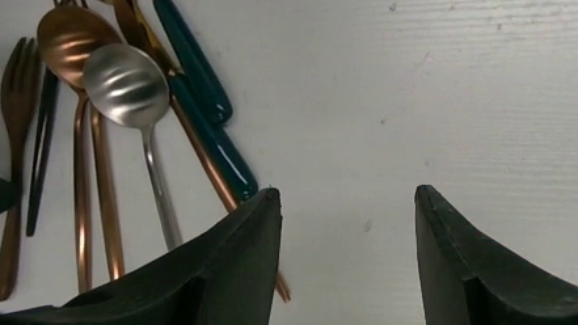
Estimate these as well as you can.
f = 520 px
The off-center distance of the silver spoon at <125, 84> from the gripper centerline is 12.8 centimeters to the left.
In this image, the gold spoon at <72, 32> sits on the gripper's left.
To reach the fork at <17, 95>, the hand has to go left.
